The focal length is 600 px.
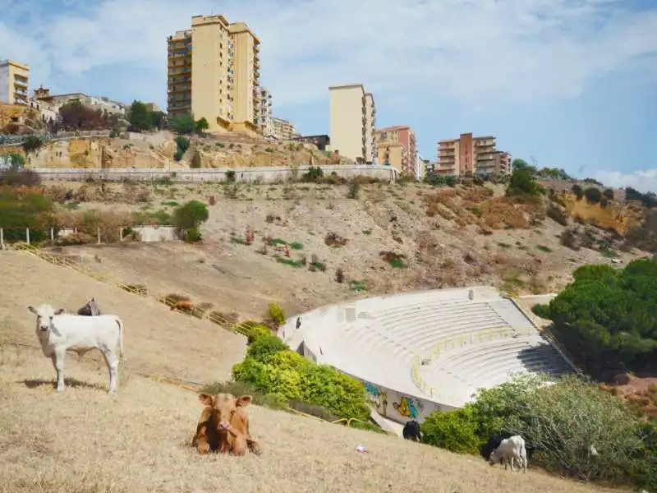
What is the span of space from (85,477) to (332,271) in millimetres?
38417

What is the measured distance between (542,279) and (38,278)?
134 feet

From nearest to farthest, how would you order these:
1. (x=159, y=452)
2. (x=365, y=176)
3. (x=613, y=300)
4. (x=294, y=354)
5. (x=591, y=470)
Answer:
(x=159, y=452)
(x=591, y=470)
(x=294, y=354)
(x=613, y=300)
(x=365, y=176)

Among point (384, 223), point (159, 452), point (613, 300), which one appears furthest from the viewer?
point (384, 223)

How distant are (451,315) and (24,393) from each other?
1272 inches

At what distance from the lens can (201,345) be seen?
23.0 metres

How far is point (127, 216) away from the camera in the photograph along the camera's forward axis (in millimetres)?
44844

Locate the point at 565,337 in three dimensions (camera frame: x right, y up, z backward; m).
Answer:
(14.57, -5.58, -37.19)

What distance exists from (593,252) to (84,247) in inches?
2051

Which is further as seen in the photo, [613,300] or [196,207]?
[196,207]

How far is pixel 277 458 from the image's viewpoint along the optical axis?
29.2 feet

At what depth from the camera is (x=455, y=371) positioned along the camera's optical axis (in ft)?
100

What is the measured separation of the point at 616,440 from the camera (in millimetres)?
13688

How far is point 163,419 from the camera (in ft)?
33.0

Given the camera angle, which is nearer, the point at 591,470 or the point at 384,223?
the point at 591,470

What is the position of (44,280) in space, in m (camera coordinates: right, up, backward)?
(-11.61, -1.39, -24.73)

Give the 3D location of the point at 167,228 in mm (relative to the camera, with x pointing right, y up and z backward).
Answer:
(-11287, 1299, -42500)

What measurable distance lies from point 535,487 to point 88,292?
1995 centimetres

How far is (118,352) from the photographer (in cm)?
1226

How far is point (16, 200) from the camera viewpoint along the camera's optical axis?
41.7 meters

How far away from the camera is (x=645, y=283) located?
38875mm

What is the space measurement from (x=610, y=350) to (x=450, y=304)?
416 inches
